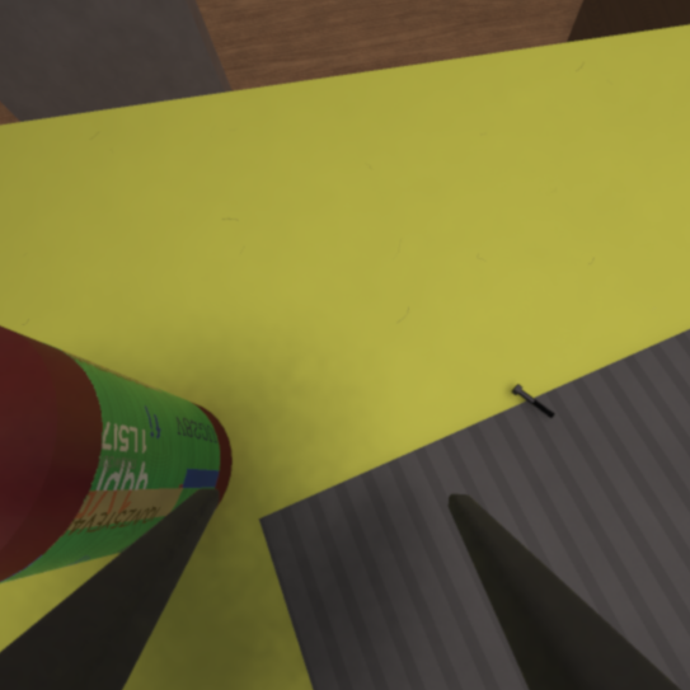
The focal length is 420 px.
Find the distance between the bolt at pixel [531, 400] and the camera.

7.2 in

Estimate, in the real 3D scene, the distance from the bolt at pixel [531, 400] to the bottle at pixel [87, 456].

6.5 in

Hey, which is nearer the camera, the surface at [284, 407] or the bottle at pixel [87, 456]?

The bottle at pixel [87, 456]

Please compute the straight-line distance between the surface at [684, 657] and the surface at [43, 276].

13.4 in

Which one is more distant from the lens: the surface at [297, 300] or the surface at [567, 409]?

The surface at [297, 300]

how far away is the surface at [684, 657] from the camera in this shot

6.0 in

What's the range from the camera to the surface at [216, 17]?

61.1 in

